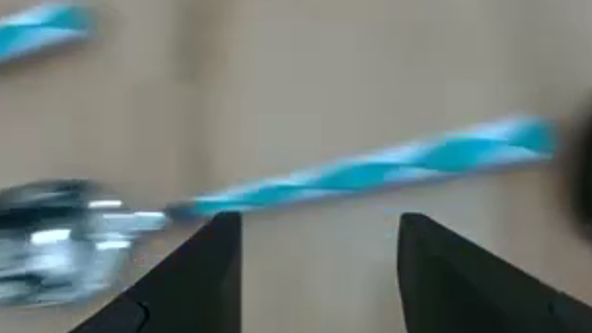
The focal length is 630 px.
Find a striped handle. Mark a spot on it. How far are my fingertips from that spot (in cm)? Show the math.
Where the fingertips would meet: pixel (323, 238), depth: about 11.0 cm
Striped handle: pixel (503, 143), depth: about 21.1 cm
Ahead = object depth - fingertip depth = 21.1 - 11.0 = 10.1 cm
Right of the fingertips: about 7.0 cm
Down from the fingertips: about -1.4 cm
Distance = sqrt(ahead^2 + right^2 + down^2) = sqrt(10.1^2 + 7.0^2 + (-1.4)^2) = 12.4 cm
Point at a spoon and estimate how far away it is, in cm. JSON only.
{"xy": [53, 24], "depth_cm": 22.4}
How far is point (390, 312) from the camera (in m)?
0.208
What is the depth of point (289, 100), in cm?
22.7
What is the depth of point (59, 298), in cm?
20.4
